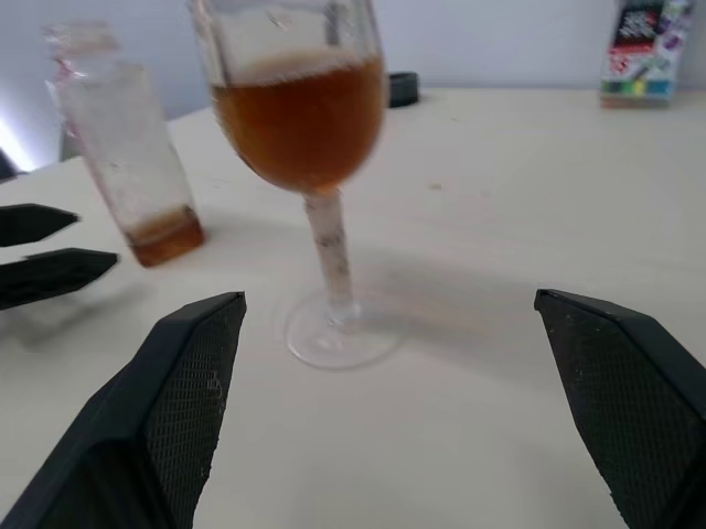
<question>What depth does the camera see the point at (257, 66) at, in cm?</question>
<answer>14.5 cm</answer>
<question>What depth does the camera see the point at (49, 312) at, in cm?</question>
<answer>28.4 cm</answer>
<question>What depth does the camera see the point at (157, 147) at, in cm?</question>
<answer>30.9 cm</answer>
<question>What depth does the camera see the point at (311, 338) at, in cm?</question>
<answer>22.6 cm</answer>
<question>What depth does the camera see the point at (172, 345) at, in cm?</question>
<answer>6.9 cm</answer>
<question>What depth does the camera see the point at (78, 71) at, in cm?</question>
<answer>26.1 cm</answer>
